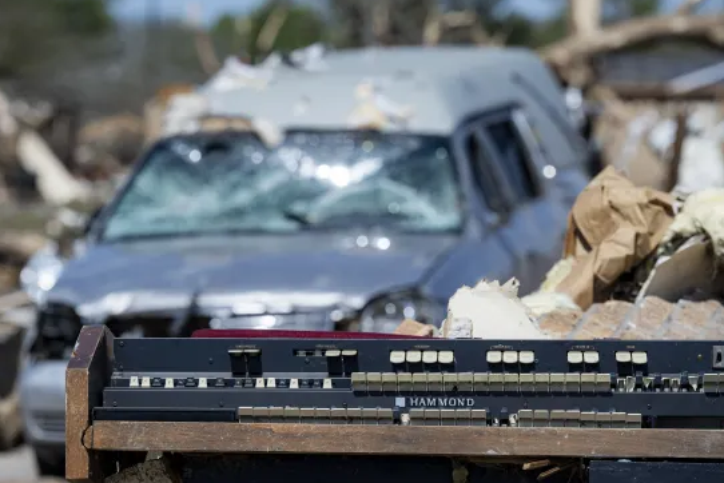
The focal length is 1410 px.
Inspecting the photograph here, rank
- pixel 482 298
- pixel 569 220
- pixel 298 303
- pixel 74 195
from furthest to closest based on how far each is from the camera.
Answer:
pixel 74 195, pixel 298 303, pixel 569 220, pixel 482 298

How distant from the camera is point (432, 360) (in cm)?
317

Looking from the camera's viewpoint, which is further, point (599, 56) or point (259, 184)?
point (599, 56)

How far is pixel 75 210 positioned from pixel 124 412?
20.0 m

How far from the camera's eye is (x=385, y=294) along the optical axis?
6.10m

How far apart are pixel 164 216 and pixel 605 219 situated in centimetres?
325

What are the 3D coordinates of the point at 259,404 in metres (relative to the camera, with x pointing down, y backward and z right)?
(0.37, -3.21, -0.23)

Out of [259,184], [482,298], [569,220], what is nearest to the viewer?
[482,298]

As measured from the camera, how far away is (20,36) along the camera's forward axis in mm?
58553

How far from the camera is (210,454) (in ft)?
10.9

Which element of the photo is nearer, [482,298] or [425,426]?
[425,426]

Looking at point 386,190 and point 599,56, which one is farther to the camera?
point 599,56

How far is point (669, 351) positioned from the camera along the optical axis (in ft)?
10.3

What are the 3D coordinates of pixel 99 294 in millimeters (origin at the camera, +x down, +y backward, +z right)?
(239, -6442, -1188)

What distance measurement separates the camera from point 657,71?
3890 cm

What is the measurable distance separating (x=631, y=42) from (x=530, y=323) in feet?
39.8

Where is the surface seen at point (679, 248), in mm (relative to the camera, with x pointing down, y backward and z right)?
(23, -4277, 965)

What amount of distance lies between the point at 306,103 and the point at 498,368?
4.72m

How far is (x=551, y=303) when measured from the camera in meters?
4.41

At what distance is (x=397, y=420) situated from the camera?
125 inches

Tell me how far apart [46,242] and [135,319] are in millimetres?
8706

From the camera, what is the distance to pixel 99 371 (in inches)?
128

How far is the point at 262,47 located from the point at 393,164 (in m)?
5.71
